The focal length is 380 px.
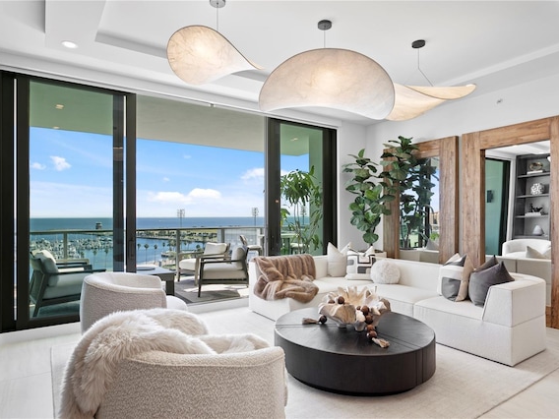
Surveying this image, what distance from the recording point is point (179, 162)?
26.0ft

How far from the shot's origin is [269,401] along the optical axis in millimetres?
1328

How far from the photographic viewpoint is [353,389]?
8.15ft

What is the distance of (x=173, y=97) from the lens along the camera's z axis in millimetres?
4567

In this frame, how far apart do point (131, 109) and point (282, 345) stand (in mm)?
3143

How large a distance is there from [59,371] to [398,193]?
476cm

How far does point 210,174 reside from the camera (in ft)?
26.7

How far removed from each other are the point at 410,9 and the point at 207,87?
2397 mm

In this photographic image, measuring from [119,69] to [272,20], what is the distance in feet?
5.85

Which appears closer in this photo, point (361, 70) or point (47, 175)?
point (361, 70)

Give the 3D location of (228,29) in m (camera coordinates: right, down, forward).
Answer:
(-0.45, -1.59, 3.35)

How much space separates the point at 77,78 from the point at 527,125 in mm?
4969

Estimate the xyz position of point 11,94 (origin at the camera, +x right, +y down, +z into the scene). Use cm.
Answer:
(-263, -113, 373)

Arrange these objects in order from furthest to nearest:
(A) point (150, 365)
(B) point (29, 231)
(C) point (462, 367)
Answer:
(B) point (29, 231), (C) point (462, 367), (A) point (150, 365)

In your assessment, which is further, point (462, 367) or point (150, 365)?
point (462, 367)

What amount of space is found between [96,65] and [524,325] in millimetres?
4607

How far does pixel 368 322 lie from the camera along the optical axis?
2767mm

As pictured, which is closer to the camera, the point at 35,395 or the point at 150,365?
the point at 150,365

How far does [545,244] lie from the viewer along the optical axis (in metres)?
4.25

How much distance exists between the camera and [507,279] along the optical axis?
328cm

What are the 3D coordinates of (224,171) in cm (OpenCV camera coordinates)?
(-118, -82, 822)

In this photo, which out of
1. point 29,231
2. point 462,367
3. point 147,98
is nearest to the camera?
point 462,367

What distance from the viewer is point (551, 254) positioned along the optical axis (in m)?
4.16
